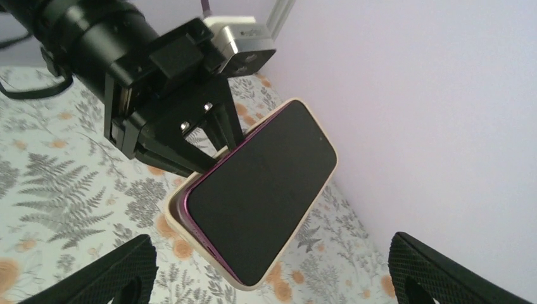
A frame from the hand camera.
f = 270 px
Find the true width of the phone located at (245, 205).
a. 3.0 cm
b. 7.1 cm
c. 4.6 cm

b

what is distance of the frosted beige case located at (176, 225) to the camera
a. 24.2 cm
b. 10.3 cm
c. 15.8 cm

c

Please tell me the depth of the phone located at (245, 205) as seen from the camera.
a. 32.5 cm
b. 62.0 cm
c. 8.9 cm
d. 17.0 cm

d

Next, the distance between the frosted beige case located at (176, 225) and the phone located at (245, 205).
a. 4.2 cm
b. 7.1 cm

a

